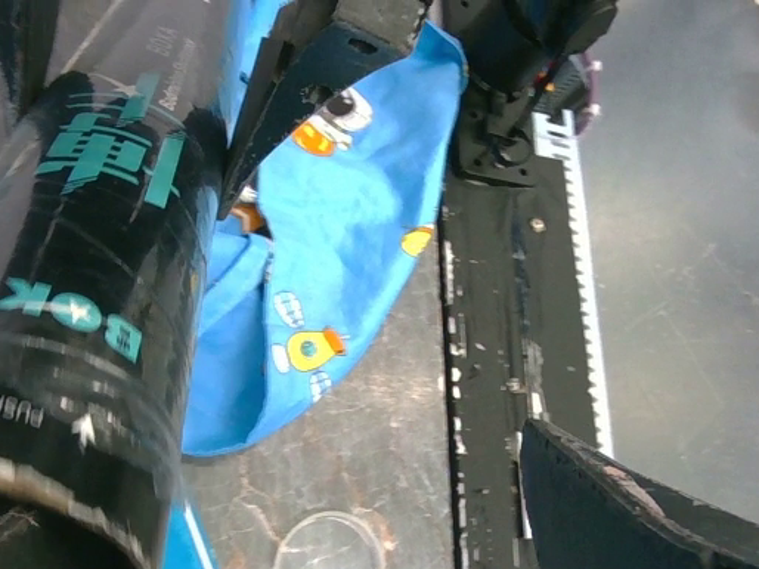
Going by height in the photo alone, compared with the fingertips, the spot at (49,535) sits lower.
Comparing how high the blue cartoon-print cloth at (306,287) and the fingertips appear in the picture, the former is higher.
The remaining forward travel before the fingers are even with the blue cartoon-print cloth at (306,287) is 18 cm.
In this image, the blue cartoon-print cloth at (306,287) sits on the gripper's left.
